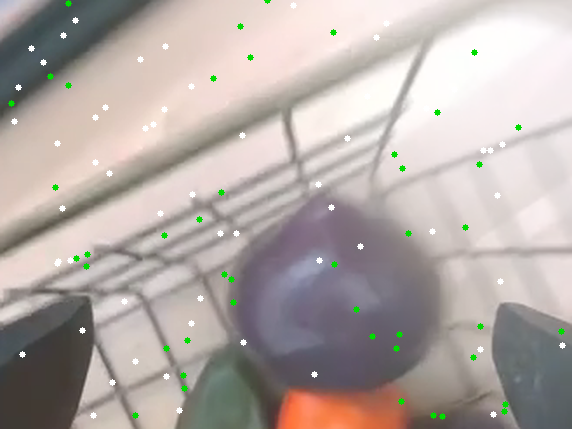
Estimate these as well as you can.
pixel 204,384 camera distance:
20.1 cm
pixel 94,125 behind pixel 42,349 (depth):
13.1 cm
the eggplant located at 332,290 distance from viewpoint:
16.5 cm
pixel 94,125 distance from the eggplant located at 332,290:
11.9 cm
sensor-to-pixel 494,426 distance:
19.1 cm
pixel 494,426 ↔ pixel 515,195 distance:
8.3 cm
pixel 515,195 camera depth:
21.8 cm
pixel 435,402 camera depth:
21.9 cm
